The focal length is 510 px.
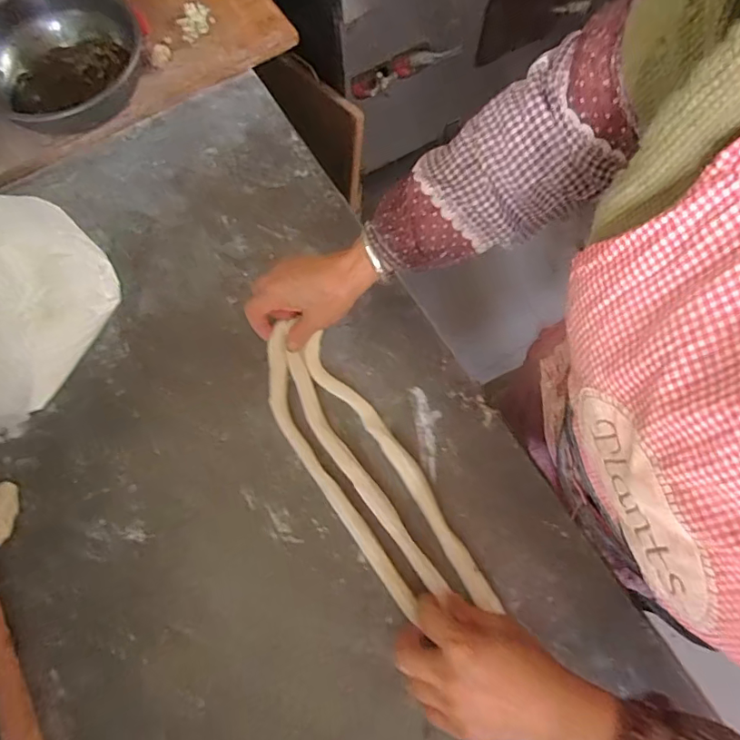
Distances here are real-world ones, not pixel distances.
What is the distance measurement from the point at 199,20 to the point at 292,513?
2.348 ft

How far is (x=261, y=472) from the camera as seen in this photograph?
546 millimetres

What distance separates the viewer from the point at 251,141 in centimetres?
69.3

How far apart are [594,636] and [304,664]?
0.28m

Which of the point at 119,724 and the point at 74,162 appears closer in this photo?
the point at 119,724

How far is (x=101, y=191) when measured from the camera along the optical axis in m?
0.68

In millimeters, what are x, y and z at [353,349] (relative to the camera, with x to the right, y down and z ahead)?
(-19, -23, 584)

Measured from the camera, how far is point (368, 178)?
4.351 ft

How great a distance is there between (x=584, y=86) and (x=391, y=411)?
1.128 feet

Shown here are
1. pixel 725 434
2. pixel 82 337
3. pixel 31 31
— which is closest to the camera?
pixel 725 434

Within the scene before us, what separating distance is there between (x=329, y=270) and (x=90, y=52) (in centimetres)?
53.5

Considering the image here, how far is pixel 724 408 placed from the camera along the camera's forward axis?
203 mm

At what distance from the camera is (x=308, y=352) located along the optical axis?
1.876ft

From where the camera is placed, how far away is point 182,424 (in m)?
0.56

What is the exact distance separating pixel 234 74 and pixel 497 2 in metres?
0.65

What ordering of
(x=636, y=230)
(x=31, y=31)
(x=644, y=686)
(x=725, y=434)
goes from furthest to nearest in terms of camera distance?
1. (x=31, y=31)
2. (x=644, y=686)
3. (x=636, y=230)
4. (x=725, y=434)

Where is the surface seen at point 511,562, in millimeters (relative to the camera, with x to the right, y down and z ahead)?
(141, 192, 499)

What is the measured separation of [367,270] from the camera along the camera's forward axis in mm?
485

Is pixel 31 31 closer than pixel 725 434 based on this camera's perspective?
No

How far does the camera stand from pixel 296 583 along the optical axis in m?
0.50

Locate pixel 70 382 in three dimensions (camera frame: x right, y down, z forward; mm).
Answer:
(-343, 15, 577)
